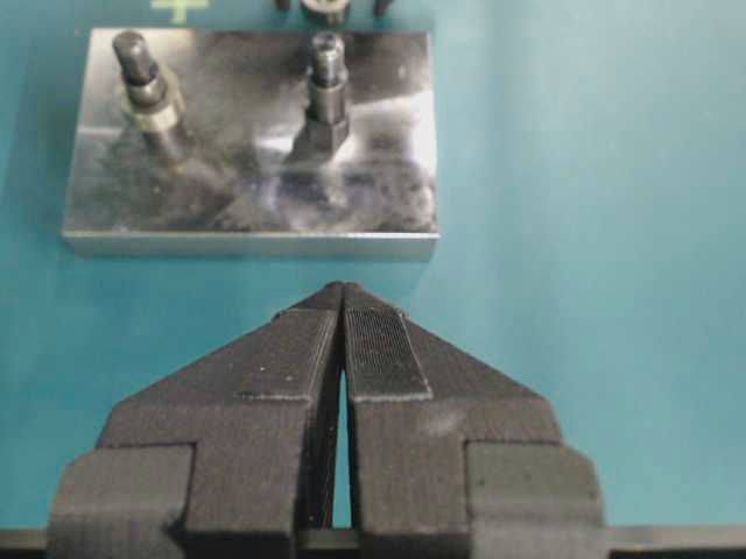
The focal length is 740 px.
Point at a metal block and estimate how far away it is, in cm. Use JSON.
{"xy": [258, 189], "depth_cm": 30.1}
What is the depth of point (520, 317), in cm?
30.6
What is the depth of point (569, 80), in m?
0.350
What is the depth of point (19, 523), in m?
0.272
